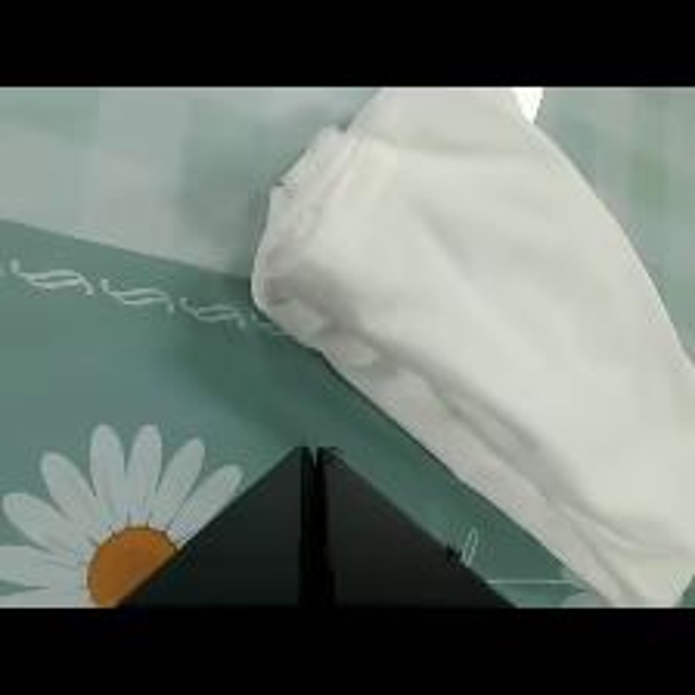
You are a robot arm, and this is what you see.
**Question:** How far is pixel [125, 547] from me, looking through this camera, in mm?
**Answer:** About 296 millimeters

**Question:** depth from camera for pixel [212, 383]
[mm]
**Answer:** About 325 millimeters

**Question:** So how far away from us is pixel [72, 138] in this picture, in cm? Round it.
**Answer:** About 30 centimeters

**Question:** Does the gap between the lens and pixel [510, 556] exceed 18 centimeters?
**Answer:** Yes

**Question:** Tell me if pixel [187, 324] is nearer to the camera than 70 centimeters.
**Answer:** Yes

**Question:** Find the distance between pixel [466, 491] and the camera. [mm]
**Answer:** About 400 millimeters

